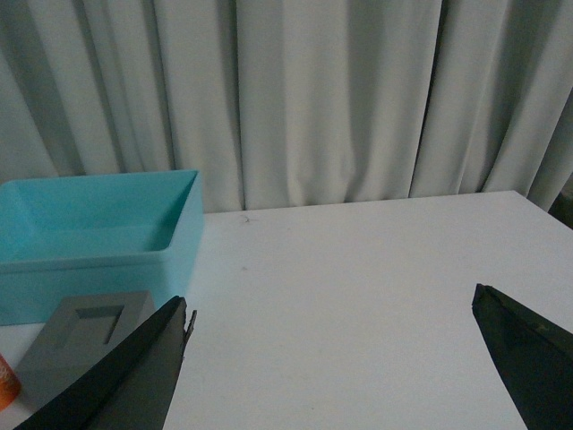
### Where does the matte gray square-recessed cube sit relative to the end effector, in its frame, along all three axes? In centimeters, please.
Left by 21.1 cm; down by 20.3 cm; forward by 17.9 cm.

